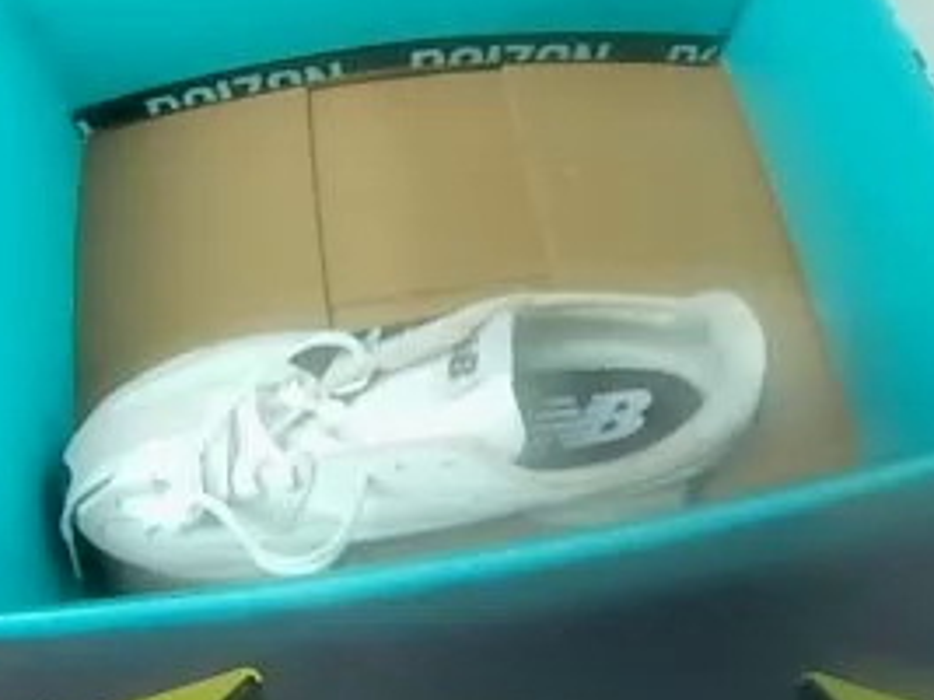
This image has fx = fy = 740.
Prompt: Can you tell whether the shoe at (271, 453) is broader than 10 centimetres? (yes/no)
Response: No.

